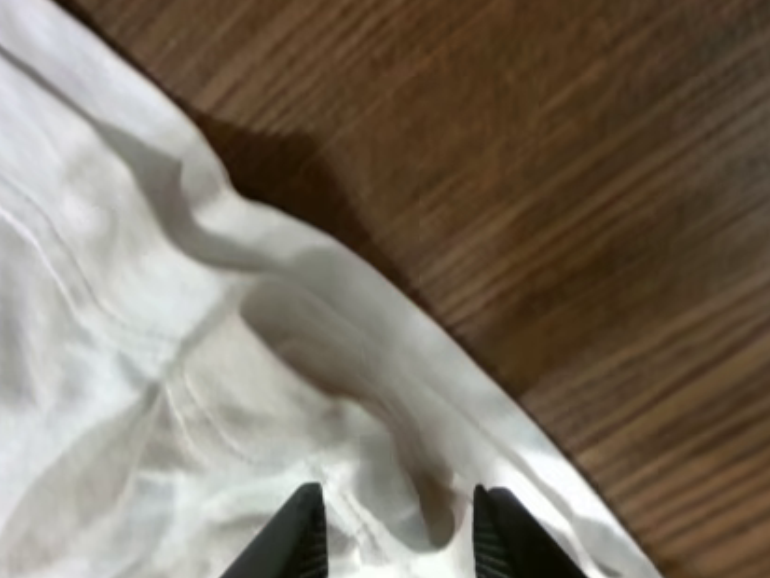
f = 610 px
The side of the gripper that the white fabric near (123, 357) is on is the left.
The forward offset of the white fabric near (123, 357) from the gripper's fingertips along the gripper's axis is 0.024 meters.
